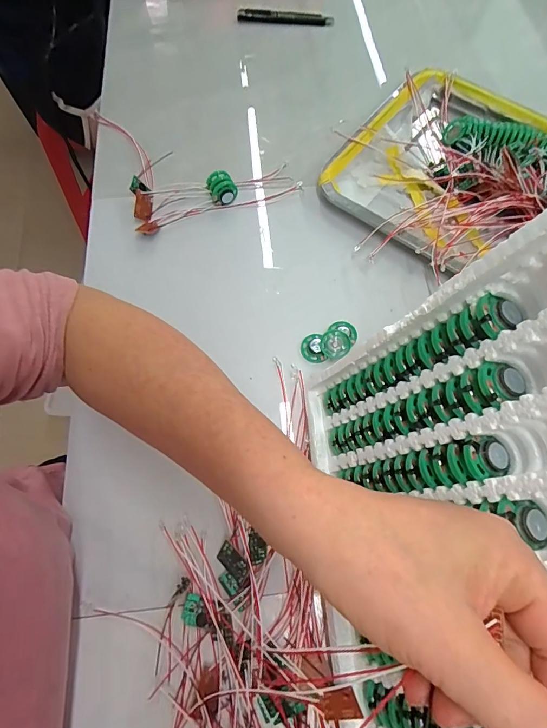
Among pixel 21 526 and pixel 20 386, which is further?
pixel 20 386

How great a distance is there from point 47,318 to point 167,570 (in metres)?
0.20

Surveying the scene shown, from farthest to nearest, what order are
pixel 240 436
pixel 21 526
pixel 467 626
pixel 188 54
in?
pixel 188 54
pixel 21 526
pixel 240 436
pixel 467 626

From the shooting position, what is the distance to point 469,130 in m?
0.45

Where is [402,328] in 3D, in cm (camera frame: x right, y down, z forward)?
(7.9, -2.2, 24.1)

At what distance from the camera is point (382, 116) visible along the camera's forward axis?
0.46 m

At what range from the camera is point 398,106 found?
18.49 inches

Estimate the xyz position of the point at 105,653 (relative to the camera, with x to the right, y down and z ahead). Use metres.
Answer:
(-0.120, 0.207, 0.280)

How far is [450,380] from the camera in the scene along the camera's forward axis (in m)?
0.22

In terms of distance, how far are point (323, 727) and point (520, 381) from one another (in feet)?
0.85

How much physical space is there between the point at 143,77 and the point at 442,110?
0.59m

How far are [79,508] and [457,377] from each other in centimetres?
29.5

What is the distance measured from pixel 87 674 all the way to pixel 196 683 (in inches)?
3.16

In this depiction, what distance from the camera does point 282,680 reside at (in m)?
0.26

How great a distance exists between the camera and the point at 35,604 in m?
0.20

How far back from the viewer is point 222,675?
272 millimetres

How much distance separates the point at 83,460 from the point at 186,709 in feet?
0.63

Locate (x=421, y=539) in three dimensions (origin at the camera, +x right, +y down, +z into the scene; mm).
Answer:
(56, 66, 148)

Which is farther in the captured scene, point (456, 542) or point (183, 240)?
point (183, 240)

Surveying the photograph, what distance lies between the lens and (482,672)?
126 mm

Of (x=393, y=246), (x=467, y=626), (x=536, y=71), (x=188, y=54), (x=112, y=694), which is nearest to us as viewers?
(x=467, y=626)

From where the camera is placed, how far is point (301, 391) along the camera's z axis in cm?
35.1

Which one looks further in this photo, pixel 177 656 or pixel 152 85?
pixel 152 85
